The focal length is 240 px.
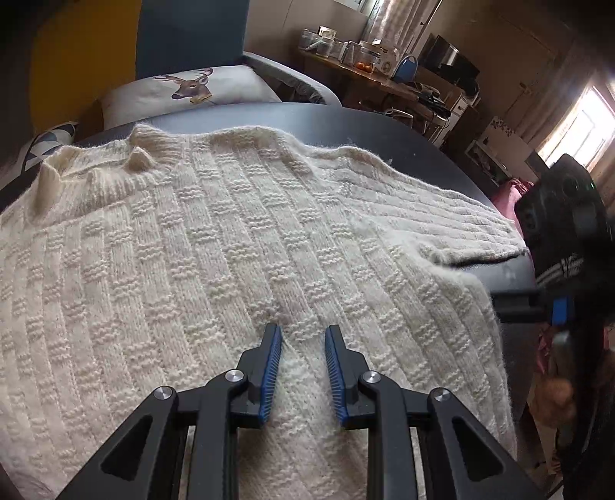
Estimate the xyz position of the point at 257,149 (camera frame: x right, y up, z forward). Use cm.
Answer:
(-4.0, 10.7, 19.3)

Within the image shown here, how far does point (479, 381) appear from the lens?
0.409 ft

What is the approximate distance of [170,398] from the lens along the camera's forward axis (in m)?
0.06

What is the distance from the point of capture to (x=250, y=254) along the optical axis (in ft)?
0.46

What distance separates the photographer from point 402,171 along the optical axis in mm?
293

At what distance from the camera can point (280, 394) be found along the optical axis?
4.13 inches

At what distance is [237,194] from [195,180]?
3.6 centimetres

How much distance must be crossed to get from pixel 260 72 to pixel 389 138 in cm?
53.3

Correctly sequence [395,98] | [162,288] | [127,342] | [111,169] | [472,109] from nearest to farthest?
[127,342]
[162,288]
[111,169]
[395,98]
[472,109]

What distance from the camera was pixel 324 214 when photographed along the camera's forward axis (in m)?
0.17

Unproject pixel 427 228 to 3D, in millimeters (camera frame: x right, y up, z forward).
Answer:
(127, 40, 214)

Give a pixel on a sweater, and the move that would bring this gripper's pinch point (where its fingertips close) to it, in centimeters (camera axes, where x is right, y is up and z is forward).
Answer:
[238,246], offset (-3.9, 4.7, 1.0)

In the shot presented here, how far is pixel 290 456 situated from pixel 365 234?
0.16 m

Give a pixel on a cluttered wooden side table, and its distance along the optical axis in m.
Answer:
[377,83], 0.709 m

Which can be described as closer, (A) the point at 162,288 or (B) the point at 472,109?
(A) the point at 162,288

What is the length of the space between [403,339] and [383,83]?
1.07 meters

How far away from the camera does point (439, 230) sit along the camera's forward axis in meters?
0.22

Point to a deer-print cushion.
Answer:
[192,90]

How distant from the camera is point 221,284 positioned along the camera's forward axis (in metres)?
0.12

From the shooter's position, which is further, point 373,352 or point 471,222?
point 471,222

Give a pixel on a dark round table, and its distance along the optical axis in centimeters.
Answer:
[384, 131], 37.5 centimeters
